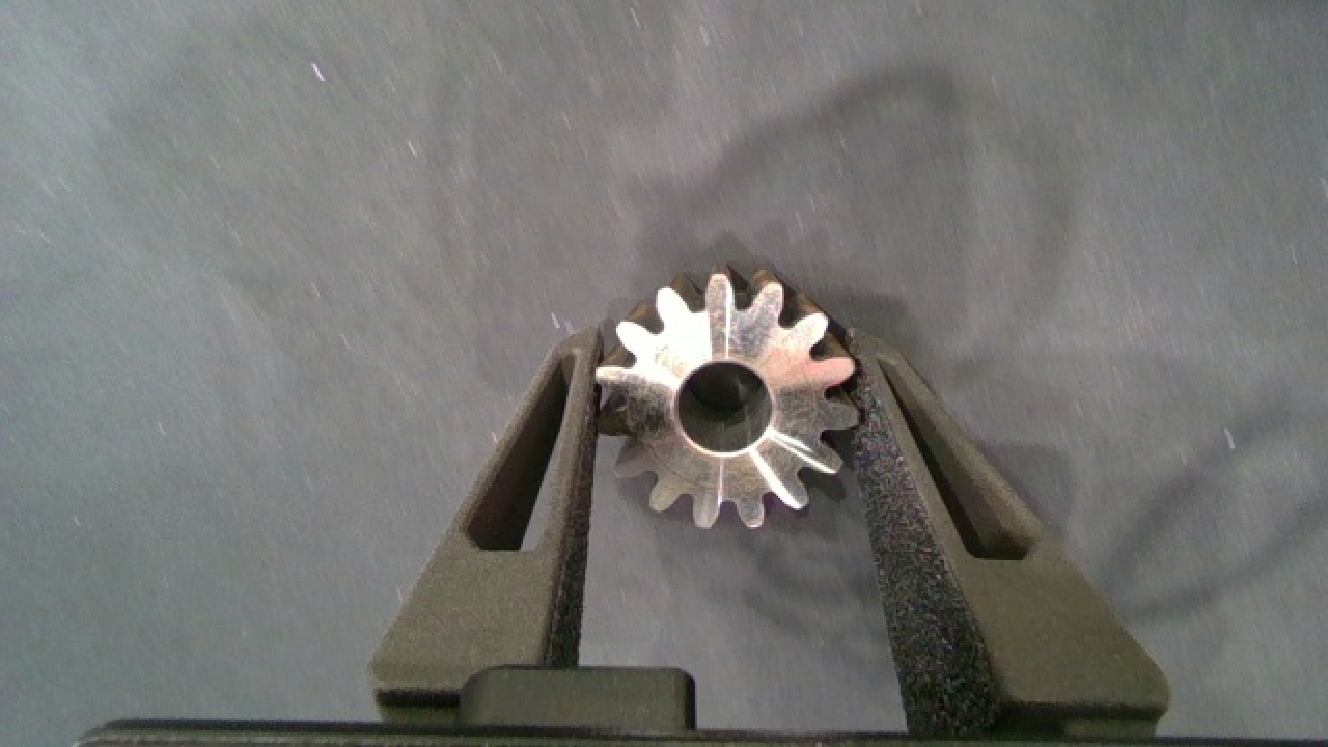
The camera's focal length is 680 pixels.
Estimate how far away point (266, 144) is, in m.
0.130
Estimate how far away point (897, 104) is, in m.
0.117
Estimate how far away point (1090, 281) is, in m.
0.121
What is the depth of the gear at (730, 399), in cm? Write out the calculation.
True size ≈ 4.2 cm
Endpoints: (707, 290), (758, 525)
Apparent size = √((758 − 707)² + (525 − 290)²) = 240 px
Distance from the camera = focal length × true size / apparent size = 680 × 4.2 / 240 = 11.9 cm
